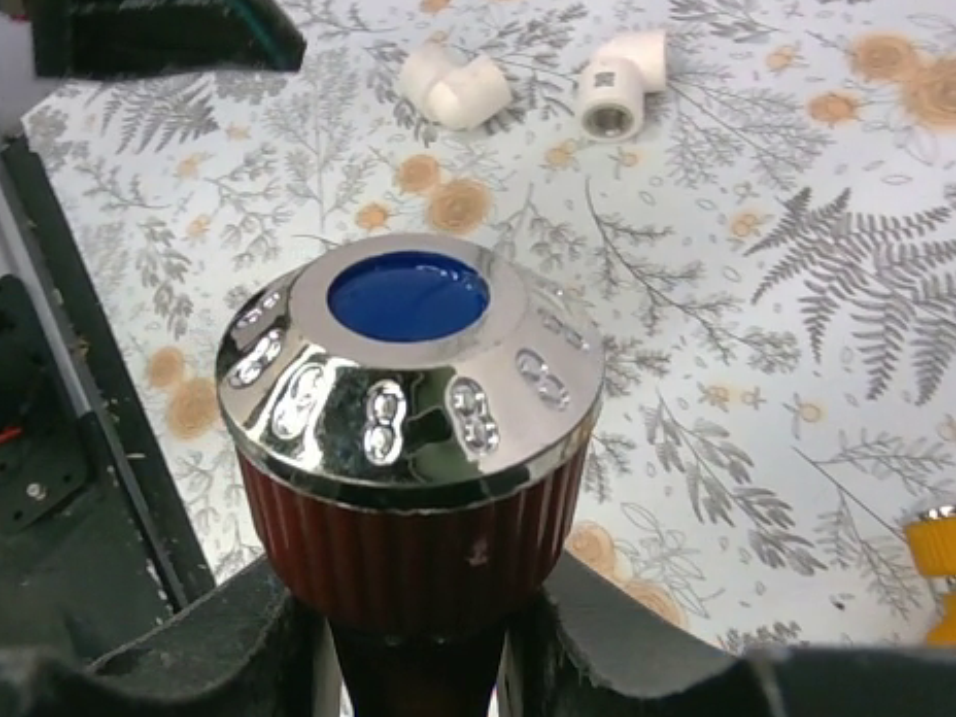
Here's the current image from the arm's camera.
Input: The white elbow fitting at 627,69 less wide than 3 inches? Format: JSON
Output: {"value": true}
